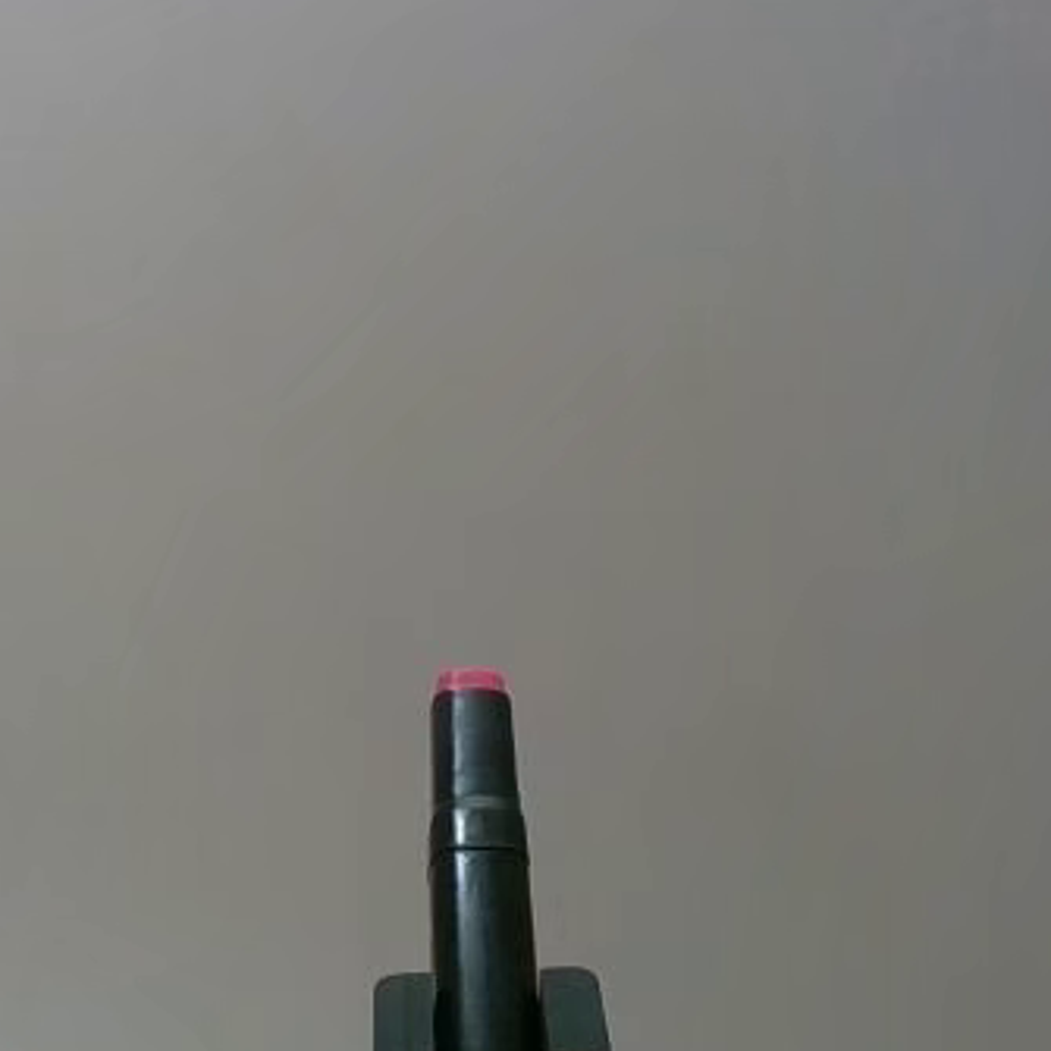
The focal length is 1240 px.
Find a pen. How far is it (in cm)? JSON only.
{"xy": [472, 889], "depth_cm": 15.8}
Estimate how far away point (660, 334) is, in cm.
29.8
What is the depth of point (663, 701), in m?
0.310
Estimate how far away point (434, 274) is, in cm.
33.3
